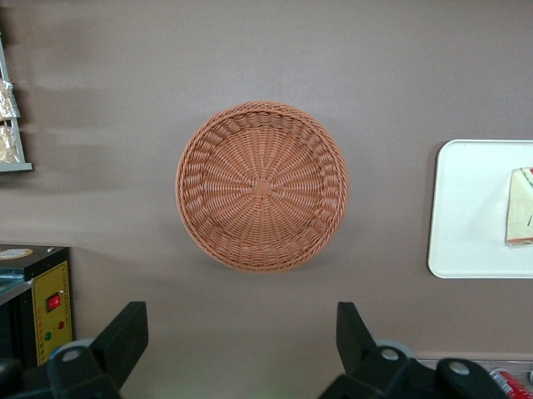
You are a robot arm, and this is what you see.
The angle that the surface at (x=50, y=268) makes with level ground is 90°.
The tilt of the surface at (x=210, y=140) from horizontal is 55°.
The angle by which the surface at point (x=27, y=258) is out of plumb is 2°.
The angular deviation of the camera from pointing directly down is 8°.
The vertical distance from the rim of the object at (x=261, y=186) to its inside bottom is 0.044m.
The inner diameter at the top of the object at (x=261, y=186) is 0.275m.
